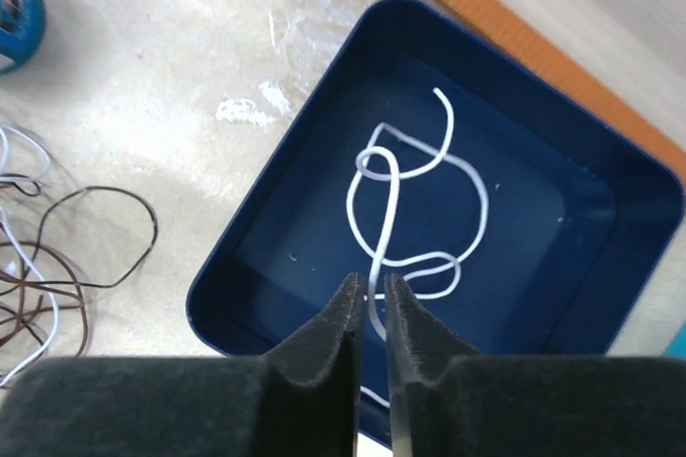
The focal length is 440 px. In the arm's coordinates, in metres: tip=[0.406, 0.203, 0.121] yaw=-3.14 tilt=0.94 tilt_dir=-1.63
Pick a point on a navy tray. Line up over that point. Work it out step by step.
Navy tray: at (246, 249)
Where the gripper would land: (360, 270)
Offset right in the picture ≈ -0.064 m
Offset up in the picture ≈ 0.012 m
Picture right, in the arm's axes = (cos(yaw), sin(yaw)) = (cos(-3.14), sin(-3.14)) = (-1.000, -0.002)
Picture up, in the arm's axes = (-sin(yaw), cos(yaw)) = (0.002, -1.000)
Move = offset right × picture right + offset up × picture up = -0.064 × (-1.000, -0.002) + 0.012 × (0.002, -1.000) = (0.064, -0.012) m
New position = tip + move = (0.406, 0.203) + (0.064, -0.012) = (0.470, 0.191) m
Length of the move = √(0.064² + (-0.012)²) = 0.065 m
Lined up before moving (within 0.02 m)? 0.065 ≥ 0.02, so no
